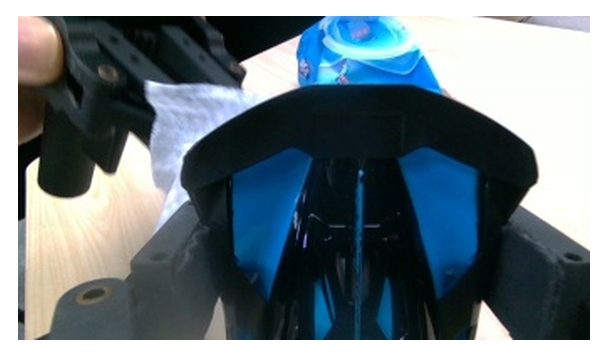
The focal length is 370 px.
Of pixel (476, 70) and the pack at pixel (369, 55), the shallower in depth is the pack at pixel (369, 55).
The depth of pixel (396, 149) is 2.5 in.
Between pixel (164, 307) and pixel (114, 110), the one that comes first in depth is pixel (164, 307).
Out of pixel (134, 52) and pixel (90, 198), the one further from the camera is pixel (90, 198).
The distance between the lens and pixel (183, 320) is 2.6 in.
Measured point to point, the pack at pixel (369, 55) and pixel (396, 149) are 10.0 in apart.
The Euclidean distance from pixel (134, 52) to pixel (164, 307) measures 3.5 in.
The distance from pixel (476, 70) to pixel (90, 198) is 16.9 in.
